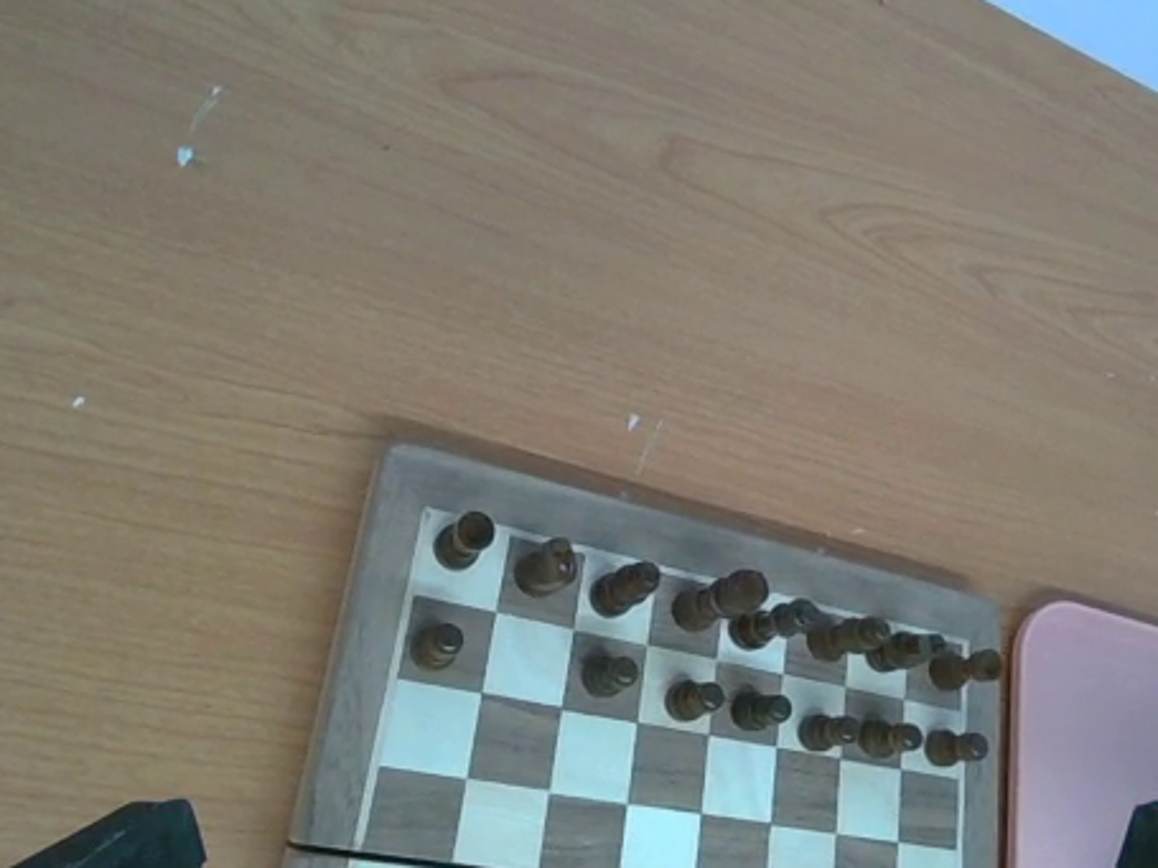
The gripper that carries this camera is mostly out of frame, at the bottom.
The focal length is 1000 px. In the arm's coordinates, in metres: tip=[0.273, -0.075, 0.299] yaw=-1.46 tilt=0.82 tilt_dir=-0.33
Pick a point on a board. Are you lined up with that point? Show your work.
Board: at (497, 782)
Where the gripper would land if lowered vertically: (324, 821)
Gap right in the picture ≈ 0.058 m
Gap up in the picture ≈ 0.014 m
Picture right, in the arm's axes = (cos(yaw), sin(yaw)) = (cos(-1.46), sin(-1.46)) = (0.111, -0.994)
Picture up, in the arm's axes = (-sin(yaw), cos(yaw)) = (0.994, 0.111)
Move = gap right × picture right + gap up × picture up = 0.058 × (0.111, -0.994) + 0.014 × (0.994, 0.111) = (0.020, -0.056) m
Target = tip + move = (0.273, -0.075) + (0.020, -0.056) = (0.293, -0.131) m
Length of the move = √(0.020² + (-0.056)²) = 0.059 m
Lined up (within 0.02 m)? 0.059 ≥ 0.02, so no
